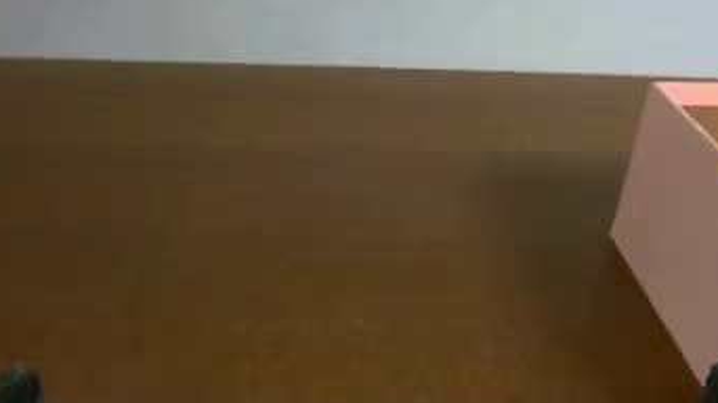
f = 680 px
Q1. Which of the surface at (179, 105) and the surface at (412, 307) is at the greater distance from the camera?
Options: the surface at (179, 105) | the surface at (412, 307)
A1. the surface at (179, 105)

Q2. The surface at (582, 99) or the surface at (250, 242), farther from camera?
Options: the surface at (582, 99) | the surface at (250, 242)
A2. the surface at (582, 99)

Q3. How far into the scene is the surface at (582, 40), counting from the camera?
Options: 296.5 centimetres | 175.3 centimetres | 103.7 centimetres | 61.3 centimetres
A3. 61.3 centimetres

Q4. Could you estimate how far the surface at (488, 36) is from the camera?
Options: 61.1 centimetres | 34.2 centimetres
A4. 61.1 centimetres

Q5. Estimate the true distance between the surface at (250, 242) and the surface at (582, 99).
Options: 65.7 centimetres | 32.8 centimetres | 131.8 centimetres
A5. 32.8 centimetres

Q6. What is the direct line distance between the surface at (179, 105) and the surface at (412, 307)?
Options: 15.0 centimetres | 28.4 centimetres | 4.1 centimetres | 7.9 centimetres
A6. 28.4 centimetres

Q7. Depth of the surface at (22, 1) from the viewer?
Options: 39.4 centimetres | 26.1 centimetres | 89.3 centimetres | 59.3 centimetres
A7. 59.3 centimetres

